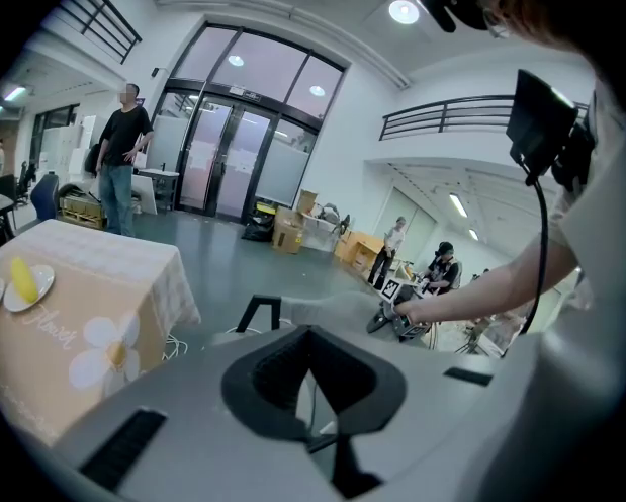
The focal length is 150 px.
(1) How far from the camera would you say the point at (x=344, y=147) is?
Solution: 294 cm.
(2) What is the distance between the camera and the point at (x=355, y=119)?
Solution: 272 cm.
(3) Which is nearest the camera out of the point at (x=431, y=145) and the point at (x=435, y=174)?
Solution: The point at (x=431, y=145).
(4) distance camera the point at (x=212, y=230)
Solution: 238 cm.
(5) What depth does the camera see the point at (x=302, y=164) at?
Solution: 310 cm.
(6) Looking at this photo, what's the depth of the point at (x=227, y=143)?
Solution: 240 cm.
